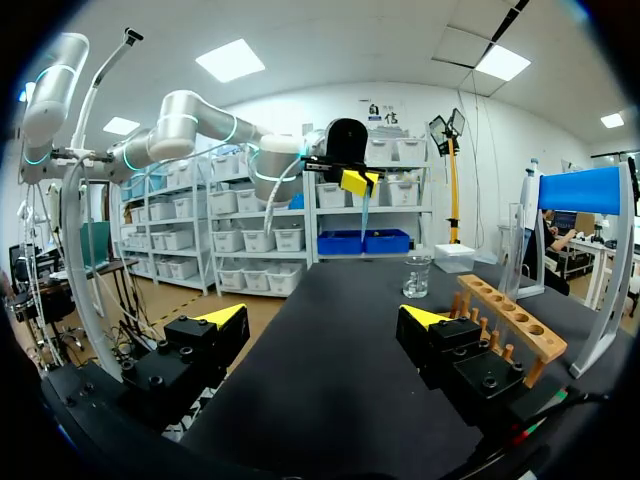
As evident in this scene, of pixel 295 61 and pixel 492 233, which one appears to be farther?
pixel 492 233

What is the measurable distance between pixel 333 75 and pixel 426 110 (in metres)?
1.252

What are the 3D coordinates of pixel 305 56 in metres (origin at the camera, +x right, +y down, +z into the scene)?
(-0.203, -1.917, 1.685)

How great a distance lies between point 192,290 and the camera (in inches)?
91.63

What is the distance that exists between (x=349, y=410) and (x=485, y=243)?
9.406ft

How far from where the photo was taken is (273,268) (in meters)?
2.191

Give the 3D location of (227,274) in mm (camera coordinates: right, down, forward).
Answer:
(-1078, 458, 2152)

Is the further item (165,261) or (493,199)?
(165,261)

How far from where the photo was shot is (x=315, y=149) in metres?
0.397

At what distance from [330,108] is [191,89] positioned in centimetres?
190.3

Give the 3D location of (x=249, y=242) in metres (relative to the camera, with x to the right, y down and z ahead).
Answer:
(-0.777, 0.094, 2.103)

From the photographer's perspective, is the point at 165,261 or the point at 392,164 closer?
the point at 392,164

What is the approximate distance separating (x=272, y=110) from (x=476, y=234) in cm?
311.0

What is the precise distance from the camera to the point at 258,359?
9.88 inches

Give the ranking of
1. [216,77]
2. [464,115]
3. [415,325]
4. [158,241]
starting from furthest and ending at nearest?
[158,241] → [464,115] → [216,77] → [415,325]

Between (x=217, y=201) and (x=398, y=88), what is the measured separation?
2.600 metres

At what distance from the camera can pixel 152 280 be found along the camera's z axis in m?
2.552

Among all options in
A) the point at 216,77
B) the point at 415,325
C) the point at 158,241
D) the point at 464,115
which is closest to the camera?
the point at 415,325

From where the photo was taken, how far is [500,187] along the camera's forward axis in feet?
6.724

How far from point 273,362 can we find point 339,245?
1663mm

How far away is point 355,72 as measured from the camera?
2011 millimetres

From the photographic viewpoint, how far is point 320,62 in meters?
1.815

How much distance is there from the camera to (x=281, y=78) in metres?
2.089
